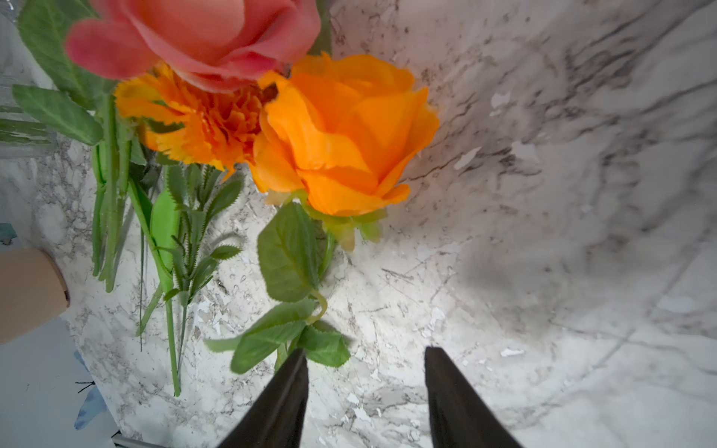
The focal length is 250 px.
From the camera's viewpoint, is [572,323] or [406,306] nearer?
[572,323]

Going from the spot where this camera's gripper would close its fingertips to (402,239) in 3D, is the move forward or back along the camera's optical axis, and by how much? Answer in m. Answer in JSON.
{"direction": "forward", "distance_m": 0.031}

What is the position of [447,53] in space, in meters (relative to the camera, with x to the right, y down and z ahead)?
(0.034, -0.062, 0.099)

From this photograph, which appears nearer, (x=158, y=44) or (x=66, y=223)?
(x=158, y=44)

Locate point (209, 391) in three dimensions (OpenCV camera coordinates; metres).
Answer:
(-0.162, 0.169, 0.268)

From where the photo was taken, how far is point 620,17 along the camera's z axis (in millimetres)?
77

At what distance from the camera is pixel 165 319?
0.888 feet

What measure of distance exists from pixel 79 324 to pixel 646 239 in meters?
0.679

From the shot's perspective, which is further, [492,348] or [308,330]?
[308,330]

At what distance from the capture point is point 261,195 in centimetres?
16.2

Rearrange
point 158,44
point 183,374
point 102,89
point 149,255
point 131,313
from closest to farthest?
point 158,44 < point 102,89 < point 149,255 < point 183,374 < point 131,313

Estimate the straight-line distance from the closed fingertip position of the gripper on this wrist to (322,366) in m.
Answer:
0.098

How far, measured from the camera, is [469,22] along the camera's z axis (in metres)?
0.094

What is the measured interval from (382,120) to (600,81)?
0.073 meters

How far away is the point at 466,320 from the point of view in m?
0.122

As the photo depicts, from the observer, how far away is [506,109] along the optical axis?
3.74 inches

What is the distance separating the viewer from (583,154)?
0.291ft

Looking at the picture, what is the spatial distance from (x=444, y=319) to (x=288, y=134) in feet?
0.356

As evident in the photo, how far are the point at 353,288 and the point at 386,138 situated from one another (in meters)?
0.091

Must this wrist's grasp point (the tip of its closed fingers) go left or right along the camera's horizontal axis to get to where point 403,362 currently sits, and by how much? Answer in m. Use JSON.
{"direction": "right", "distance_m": 0.024}

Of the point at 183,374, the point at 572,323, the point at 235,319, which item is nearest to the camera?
the point at 572,323

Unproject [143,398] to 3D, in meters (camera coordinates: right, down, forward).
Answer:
(-0.323, 0.244, 0.372)

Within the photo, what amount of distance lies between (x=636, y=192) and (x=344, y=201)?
99 millimetres

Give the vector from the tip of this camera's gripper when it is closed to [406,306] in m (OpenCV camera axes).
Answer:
(0.024, -0.008, 0.040)

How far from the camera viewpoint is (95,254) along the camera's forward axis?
0.285 m

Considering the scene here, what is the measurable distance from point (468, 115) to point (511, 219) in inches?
1.70

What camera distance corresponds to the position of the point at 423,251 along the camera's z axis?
123mm
